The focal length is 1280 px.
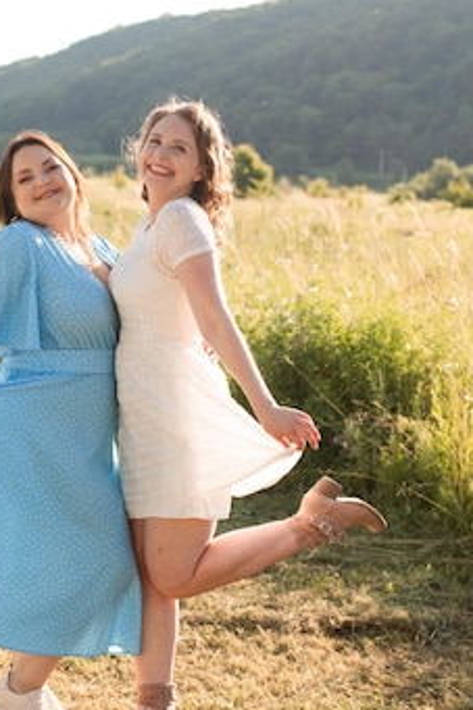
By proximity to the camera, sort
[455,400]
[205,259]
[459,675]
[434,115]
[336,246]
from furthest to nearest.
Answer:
1. [434,115]
2. [336,246]
3. [455,400]
4. [459,675]
5. [205,259]

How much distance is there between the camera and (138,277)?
324 cm

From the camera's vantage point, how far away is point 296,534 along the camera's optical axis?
3445mm

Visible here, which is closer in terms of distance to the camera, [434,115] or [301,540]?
[301,540]

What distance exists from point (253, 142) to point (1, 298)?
7777 cm

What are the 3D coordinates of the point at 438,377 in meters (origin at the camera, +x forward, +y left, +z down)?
(6.19, -0.97, 0.11)

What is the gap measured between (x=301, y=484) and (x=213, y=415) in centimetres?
307

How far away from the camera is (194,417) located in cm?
329

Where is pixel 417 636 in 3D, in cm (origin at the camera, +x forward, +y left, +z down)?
(441, -62, 96)

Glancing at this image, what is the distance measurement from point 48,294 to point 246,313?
13.8 ft

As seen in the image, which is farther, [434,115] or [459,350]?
[434,115]

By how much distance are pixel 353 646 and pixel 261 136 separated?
3017 inches

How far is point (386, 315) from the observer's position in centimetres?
674

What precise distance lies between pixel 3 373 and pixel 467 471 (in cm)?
263

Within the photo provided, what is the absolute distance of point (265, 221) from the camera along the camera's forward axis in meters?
14.5

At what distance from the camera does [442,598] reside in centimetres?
478

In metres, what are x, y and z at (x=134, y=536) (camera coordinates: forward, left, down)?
(3.40, 0.27, 0.48)

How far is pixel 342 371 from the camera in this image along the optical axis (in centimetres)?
662

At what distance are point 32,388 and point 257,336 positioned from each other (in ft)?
13.0

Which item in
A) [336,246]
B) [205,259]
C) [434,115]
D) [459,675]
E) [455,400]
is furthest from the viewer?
[434,115]

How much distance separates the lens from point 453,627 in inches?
177

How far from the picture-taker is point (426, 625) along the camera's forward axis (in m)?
4.49

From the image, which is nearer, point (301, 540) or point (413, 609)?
point (301, 540)
